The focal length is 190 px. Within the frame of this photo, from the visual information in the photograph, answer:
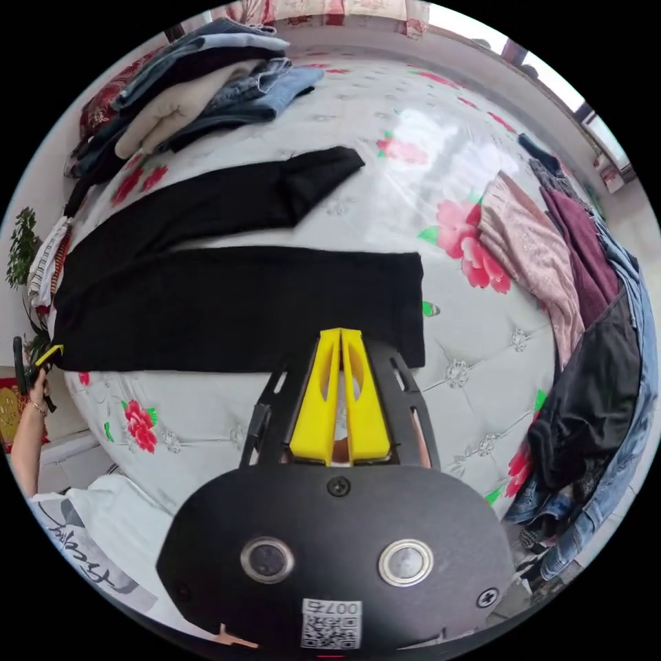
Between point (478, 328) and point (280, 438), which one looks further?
point (478, 328)

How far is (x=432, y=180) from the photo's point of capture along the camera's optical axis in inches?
7.62

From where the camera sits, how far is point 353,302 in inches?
7.21

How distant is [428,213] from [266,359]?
249mm

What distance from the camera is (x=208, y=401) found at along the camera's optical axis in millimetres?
177

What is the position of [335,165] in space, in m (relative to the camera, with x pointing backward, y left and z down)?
(-0.189, -0.005, -0.216)

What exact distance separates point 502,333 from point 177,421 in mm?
410

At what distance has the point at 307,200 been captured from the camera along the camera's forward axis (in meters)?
0.19

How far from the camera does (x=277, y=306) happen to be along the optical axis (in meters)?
0.18

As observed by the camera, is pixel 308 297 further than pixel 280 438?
Yes

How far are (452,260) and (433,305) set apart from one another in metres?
0.06

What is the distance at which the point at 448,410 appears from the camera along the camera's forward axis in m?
0.18

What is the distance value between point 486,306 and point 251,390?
0.912 feet

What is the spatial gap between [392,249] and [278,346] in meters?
0.15

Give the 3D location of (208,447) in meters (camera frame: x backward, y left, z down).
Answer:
(-0.173, 0.141, 0.127)

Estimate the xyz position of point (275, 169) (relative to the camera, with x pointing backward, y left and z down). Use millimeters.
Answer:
(-194, 75, -222)

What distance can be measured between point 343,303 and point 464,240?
0.18 metres

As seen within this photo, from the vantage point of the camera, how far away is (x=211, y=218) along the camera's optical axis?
7.46 inches

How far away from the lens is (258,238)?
0.616 ft

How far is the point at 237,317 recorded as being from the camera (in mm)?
181
